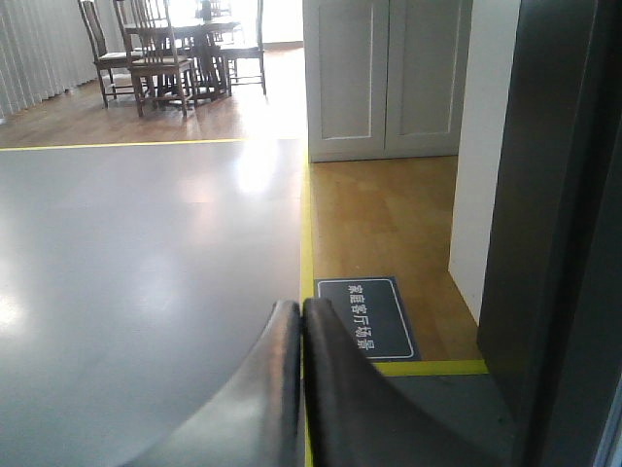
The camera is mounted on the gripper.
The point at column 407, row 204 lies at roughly 2.06 meters from the camera.
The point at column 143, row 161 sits 3.18 meters from the camera.
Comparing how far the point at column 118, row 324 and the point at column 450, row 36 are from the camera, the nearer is the point at column 118, row 324.
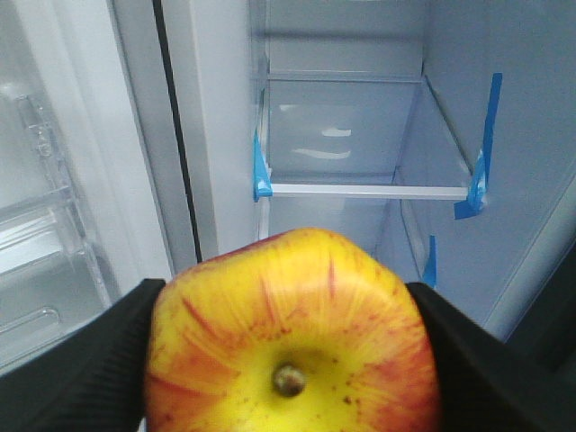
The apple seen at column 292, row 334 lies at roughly 0.09 meters from the camera.
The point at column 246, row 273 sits 0.09 meters from the camera.
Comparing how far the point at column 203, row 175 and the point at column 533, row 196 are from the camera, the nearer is the point at column 203, row 175.
